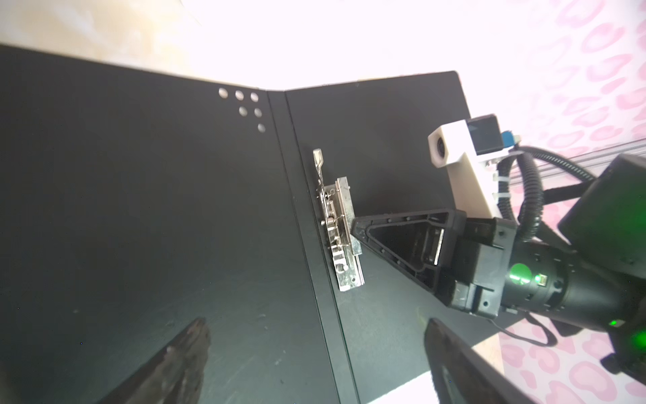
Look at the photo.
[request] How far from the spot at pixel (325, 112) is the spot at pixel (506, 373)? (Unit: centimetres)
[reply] 86.0
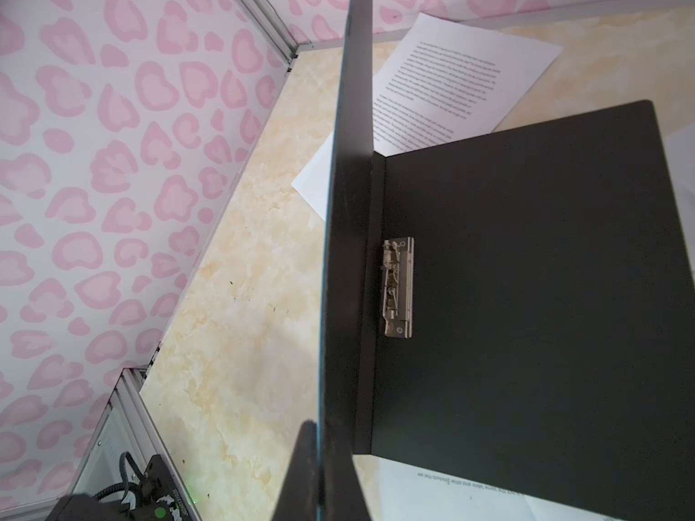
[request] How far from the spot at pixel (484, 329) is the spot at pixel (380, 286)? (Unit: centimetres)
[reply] 10.1
